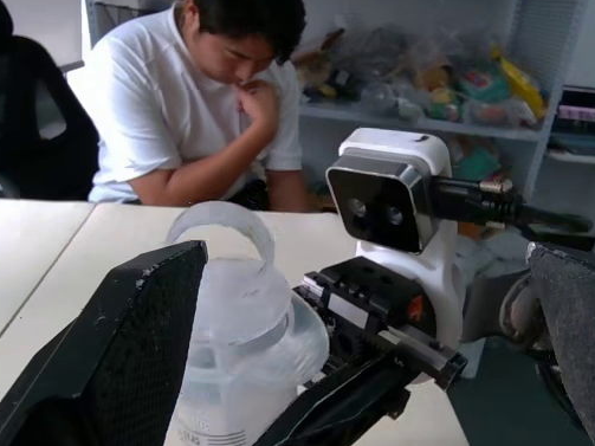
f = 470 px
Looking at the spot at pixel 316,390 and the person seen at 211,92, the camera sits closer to the spot at pixel 316,390.
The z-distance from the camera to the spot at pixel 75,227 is 58.6 cm.
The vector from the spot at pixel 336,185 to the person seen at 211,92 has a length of 77.5 cm.
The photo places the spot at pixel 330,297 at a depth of 20.2 cm.
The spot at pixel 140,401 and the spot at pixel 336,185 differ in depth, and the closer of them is the spot at pixel 140,401.
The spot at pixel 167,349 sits 8.2 cm from the camera.
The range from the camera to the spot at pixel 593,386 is 7.5 cm.
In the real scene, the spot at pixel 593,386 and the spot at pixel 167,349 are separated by 7.3 cm, point to point.
